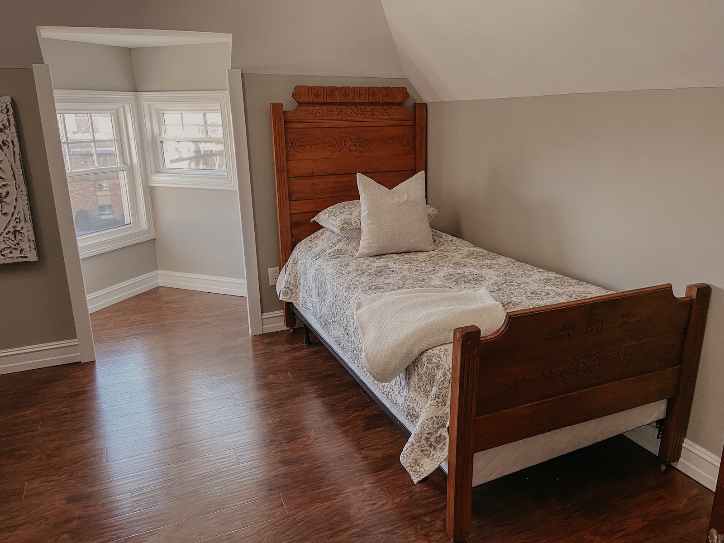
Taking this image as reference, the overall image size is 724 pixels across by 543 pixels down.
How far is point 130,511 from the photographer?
2066mm

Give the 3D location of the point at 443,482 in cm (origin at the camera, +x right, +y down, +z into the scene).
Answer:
(33, 85, 217)

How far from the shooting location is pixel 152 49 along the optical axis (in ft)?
14.1

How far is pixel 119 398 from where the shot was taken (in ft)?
9.60

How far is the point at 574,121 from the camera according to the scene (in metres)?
2.58

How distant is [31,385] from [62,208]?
1031 millimetres

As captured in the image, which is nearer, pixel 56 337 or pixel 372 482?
pixel 372 482

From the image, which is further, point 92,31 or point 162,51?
point 162,51

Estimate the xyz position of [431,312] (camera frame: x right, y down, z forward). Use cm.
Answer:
(26, 15, 199)

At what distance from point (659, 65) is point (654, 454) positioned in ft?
5.18

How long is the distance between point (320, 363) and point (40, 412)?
4.94 ft

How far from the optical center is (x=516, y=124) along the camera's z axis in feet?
9.75

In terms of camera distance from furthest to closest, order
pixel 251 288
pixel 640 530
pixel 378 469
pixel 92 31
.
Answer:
1. pixel 251 288
2. pixel 92 31
3. pixel 378 469
4. pixel 640 530

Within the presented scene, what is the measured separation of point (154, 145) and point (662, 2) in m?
3.96

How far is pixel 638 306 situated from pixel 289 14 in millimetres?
2482

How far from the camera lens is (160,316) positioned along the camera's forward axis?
13.7 feet

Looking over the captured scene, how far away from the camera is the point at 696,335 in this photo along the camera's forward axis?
2041 mm

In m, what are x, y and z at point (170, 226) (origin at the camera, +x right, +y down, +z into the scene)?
(-1.69, -0.40, 4.76)

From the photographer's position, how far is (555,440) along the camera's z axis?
76.7 inches

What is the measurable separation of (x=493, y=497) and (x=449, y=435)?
0.52 m

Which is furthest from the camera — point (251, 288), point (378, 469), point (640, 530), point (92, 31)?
point (251, 288)

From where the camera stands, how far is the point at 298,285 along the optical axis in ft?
11.2

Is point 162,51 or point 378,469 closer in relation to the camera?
point 378,469
